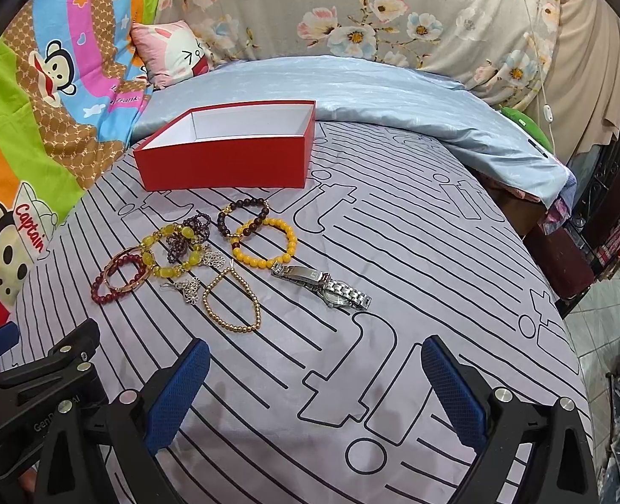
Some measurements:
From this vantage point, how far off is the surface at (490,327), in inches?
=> 7.1
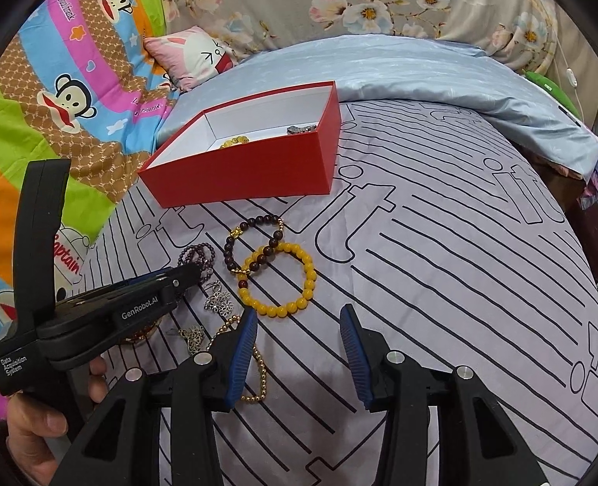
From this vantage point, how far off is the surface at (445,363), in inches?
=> 4.4
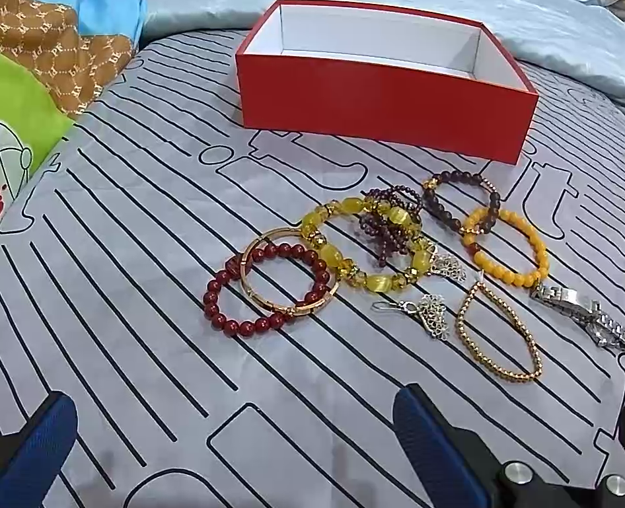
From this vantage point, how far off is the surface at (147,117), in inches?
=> 12.7
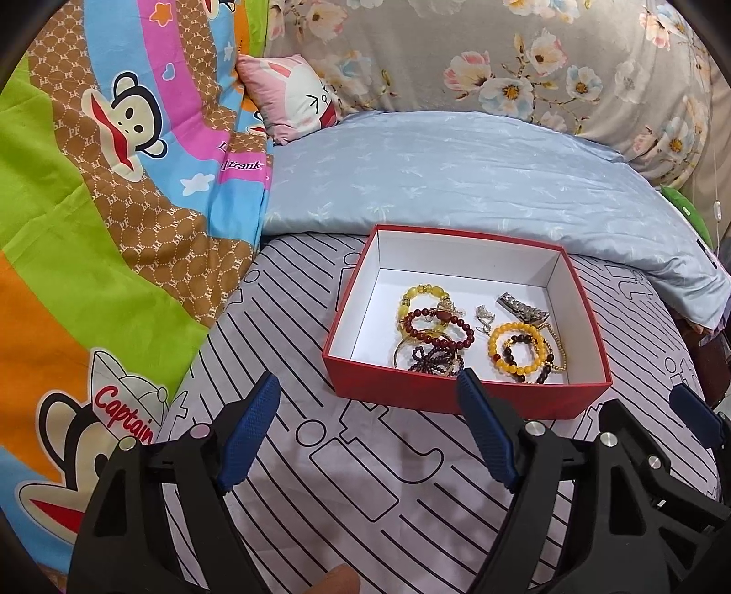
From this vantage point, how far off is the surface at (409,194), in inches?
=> 16.8
